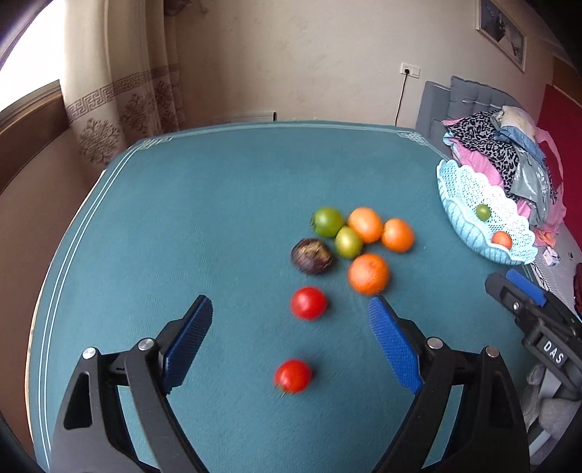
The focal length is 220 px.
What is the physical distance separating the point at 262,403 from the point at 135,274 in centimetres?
18.4

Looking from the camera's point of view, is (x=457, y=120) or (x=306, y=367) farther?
(x=457, y=120)

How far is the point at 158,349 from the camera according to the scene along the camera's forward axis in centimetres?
6.5

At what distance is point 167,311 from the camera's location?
0.595ft

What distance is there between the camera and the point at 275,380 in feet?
0.503

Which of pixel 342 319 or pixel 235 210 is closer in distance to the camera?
pixel 342 319

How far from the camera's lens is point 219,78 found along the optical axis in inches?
41.77

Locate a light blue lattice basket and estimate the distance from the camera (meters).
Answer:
(458, 189), 0.307 meters

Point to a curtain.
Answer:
(120, 84)

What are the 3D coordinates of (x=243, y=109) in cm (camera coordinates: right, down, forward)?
(-28.6, -83.2, 125.0)

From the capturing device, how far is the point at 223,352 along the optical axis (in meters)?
0.165

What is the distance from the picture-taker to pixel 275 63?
105.4 cm

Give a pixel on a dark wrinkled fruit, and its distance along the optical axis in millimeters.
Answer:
(312, 255), 208 millimeters

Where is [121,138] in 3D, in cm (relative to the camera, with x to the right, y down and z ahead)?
(-47.6, -28.7, 45.7)

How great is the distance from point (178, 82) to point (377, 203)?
1.343m

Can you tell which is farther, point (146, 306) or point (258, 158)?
point (258, 158)

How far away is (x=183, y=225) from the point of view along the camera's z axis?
25.2 cm

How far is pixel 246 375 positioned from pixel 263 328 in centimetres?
4.5

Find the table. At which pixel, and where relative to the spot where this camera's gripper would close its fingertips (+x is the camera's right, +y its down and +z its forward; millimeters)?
(218,204), offset (-90, -79, 148)

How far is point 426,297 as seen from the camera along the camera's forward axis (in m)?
0.203

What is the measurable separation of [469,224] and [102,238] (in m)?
0.466
